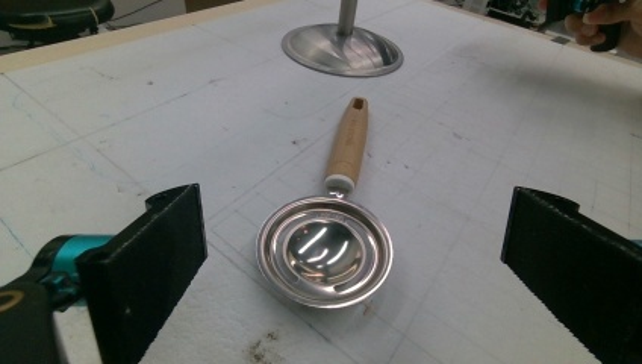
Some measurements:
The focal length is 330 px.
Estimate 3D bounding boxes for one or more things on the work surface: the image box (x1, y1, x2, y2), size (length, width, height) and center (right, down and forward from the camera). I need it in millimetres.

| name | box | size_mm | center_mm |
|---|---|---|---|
| metal ladle with wooden handle | [257, 97, 392, 308] | [191, 69, 20] | [24, -3, 223] |

